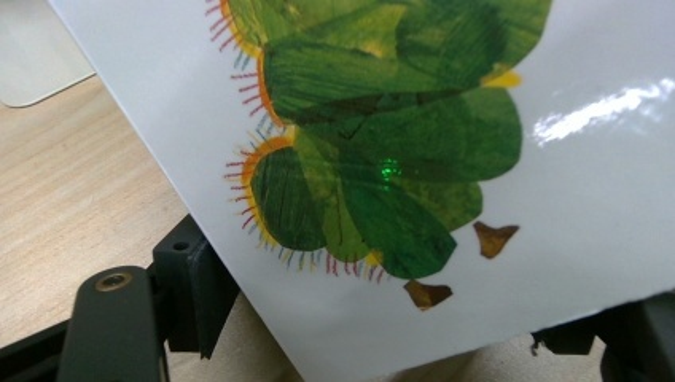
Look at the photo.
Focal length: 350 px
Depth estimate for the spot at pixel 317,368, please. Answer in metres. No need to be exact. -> The depth is 0.07 metres.
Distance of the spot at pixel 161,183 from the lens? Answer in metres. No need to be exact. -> Maybe 0.12 metres.
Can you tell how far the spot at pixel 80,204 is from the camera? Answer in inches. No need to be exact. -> Somewhere near 5 inches.
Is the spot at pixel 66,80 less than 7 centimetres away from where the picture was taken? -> nope
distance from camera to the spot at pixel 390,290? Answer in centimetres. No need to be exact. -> It's 6 centimetres away.
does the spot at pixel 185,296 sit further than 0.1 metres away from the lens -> nope
